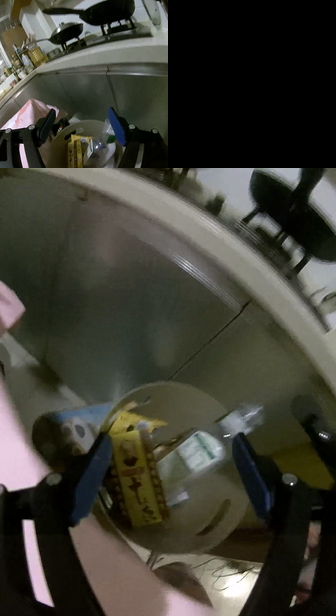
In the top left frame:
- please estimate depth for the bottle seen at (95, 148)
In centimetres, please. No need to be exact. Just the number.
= 16
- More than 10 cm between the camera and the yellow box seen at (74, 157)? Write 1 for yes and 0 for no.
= 1
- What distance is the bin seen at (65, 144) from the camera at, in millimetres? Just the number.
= 242
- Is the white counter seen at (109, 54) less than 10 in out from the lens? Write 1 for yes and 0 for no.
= 1
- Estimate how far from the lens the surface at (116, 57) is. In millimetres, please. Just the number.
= 198
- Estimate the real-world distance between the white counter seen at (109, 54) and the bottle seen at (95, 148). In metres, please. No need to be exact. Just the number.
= 0.23
